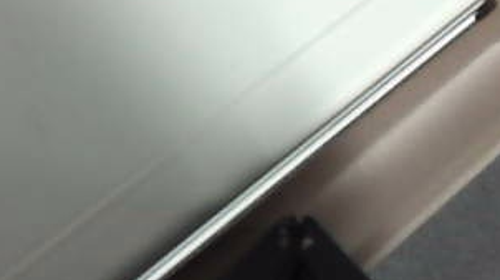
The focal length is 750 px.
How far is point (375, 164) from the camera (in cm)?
14.6
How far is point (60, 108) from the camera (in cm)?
13.5
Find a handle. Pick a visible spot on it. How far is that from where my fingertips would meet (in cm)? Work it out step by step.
Where the fingertips would meet: at (301, 272), depth ≈ 12.3 cm
Handle: at (465, 109), depth ≈ 15.2 cm
Ahead = object depth - fingertip depth = 15.2 - 12.3 = 2.9 cm
Right of the fingertips ≈ 3.3 cm
Down from the fingertips ≈ -2.6 cm
Total distance = √(ahead² + right² + down²) = √(2.9² + 3.3² + (-2.6)²) = 5.1 cm
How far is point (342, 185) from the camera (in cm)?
14.4
